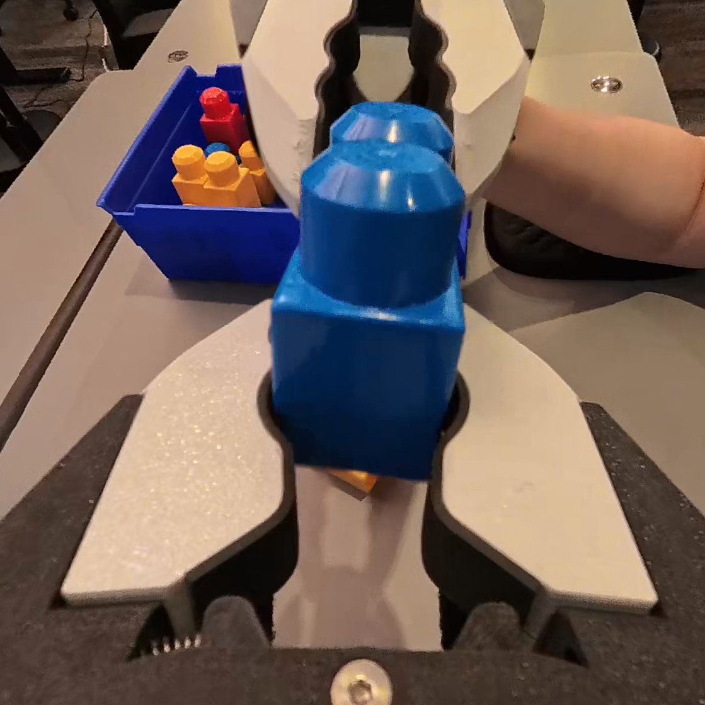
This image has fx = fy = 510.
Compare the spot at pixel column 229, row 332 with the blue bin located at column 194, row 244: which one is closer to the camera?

spot at pixel column 229, row 332

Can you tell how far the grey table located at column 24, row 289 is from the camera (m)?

0.512

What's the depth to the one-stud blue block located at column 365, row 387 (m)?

0.087

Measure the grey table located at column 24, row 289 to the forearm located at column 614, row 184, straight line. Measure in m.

0.535

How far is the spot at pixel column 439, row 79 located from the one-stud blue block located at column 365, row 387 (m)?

0.093

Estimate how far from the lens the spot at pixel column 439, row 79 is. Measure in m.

0.132

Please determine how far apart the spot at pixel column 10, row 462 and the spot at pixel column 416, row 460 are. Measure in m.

0.420

